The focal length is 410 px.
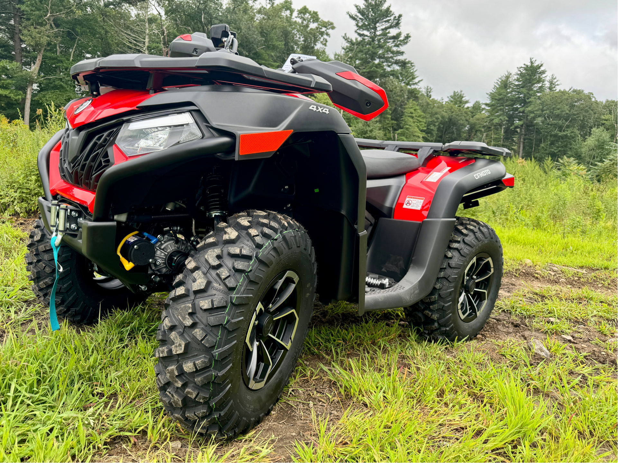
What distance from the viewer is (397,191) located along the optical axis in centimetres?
242

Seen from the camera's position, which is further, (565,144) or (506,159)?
(565,144)

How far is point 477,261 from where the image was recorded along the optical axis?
2.55 metres

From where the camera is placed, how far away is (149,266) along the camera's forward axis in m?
1.58

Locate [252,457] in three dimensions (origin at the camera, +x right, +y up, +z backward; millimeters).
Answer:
(-189, -754, -1372)

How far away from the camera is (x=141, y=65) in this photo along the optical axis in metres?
1.32

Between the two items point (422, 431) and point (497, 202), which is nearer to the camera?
point (422, 431)

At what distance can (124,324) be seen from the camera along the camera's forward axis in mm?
2133

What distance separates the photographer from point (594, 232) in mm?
6285

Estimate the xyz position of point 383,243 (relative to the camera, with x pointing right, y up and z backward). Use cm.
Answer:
(44, -7, -241)

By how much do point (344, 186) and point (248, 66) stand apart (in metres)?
0.62

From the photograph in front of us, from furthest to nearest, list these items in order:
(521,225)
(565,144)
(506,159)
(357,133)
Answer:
(565,144) → (357,133) → (506,159) → (521,225)

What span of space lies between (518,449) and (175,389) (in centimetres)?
125

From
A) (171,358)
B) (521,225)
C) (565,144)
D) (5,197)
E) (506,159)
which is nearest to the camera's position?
(171,358)

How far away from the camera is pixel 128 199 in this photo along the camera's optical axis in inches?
53.2

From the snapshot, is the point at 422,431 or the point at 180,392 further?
the point at 422,431

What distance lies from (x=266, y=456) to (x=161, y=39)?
33.5 meters

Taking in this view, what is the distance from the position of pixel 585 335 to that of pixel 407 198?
1617mm

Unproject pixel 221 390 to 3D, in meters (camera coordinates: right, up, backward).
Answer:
(-0.28, -0.50, -1.31)

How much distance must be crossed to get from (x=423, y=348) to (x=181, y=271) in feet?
4.61

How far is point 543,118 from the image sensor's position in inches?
2083

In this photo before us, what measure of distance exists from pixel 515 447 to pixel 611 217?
23.3 feet

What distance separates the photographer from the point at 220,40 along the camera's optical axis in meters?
1.61
